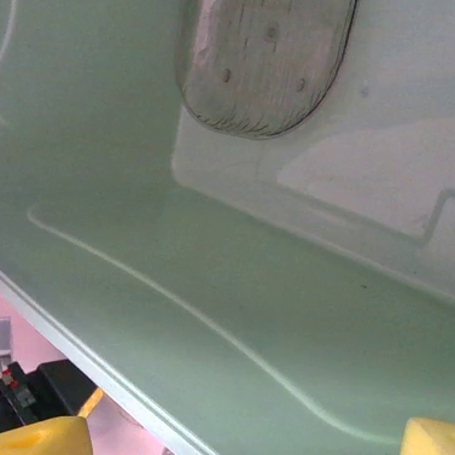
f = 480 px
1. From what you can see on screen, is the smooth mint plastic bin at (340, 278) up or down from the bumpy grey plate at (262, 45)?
Down.
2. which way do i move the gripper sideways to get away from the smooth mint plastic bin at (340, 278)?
Left.
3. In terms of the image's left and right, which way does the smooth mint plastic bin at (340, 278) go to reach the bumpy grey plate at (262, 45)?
Left.
